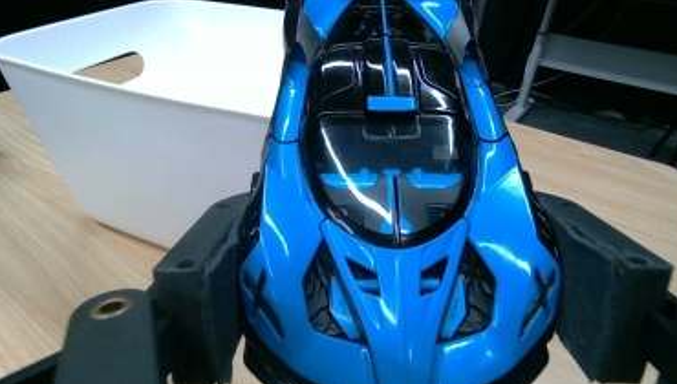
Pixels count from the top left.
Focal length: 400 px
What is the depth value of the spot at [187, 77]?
41.8 centimetres

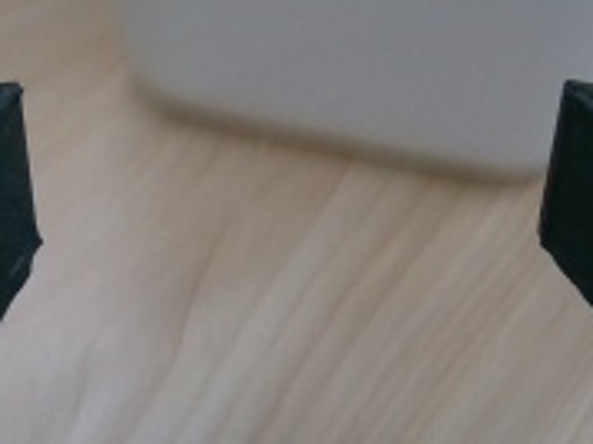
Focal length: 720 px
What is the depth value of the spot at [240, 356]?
21.9 centimetres

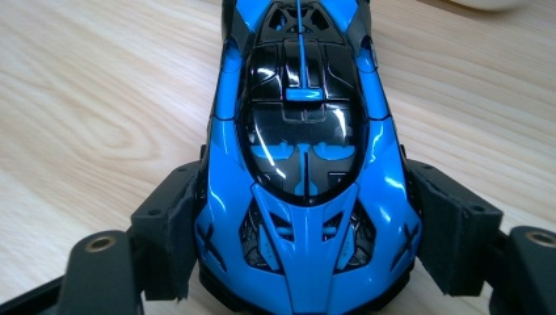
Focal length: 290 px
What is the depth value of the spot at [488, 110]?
13.6 centimetres

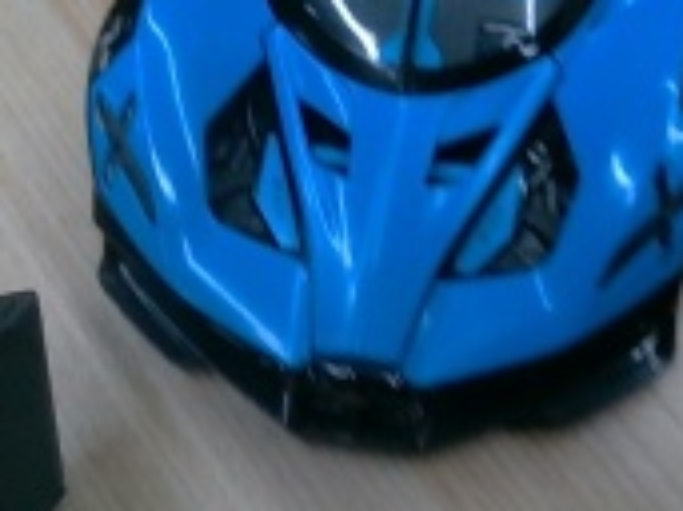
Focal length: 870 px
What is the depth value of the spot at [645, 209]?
8.8 centimetres

